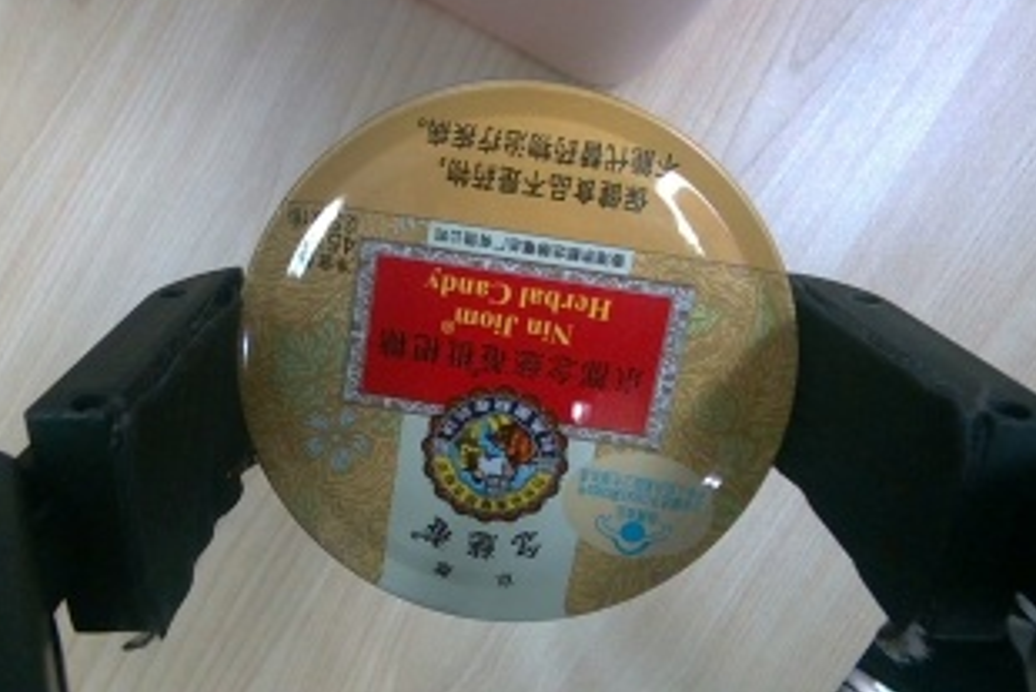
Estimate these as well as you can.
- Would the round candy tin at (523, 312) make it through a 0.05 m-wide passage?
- no
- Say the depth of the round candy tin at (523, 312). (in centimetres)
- Roughly 8.6 cm.
